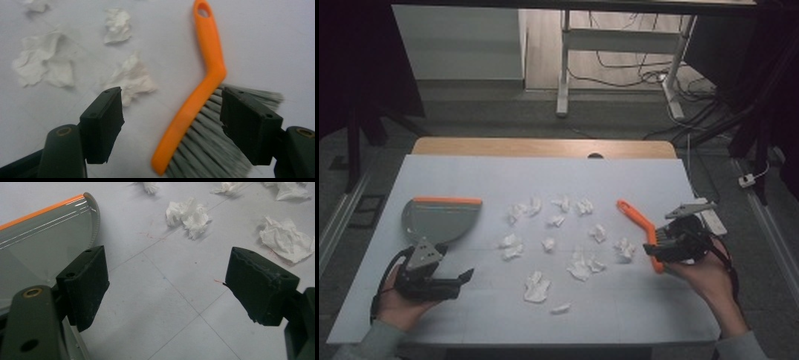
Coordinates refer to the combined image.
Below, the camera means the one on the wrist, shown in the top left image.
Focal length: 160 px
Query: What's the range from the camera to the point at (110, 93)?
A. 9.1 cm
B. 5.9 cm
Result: A
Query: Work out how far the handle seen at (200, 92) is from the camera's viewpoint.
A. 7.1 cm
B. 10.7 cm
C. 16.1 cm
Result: C
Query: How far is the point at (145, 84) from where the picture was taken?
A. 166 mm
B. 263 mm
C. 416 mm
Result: A
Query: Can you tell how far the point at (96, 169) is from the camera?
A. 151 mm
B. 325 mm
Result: A
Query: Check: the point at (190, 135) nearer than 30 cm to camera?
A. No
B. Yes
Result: B
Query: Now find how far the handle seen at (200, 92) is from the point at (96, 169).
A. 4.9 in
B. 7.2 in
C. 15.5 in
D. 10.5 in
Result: A
